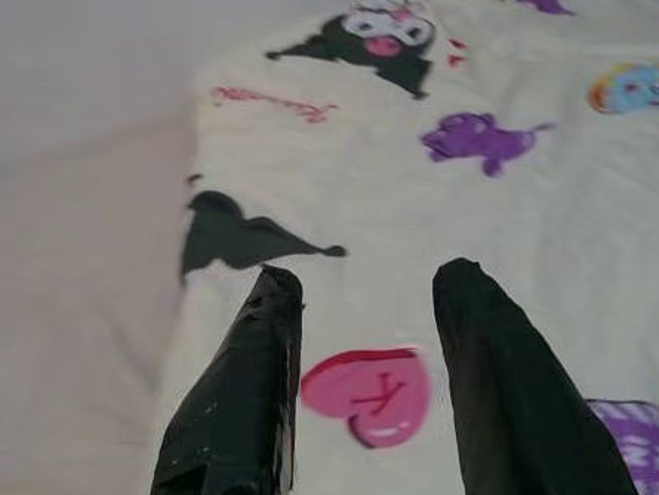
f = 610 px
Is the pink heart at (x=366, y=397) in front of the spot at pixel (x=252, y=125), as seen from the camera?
Yes.
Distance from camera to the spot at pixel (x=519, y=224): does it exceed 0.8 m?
No.
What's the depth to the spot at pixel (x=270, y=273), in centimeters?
10.8 cm.
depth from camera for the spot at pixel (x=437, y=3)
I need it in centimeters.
79.6 cm.
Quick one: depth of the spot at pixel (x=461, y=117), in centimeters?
58.1 cm.
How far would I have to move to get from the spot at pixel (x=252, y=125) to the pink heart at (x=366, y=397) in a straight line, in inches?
15.2 in.
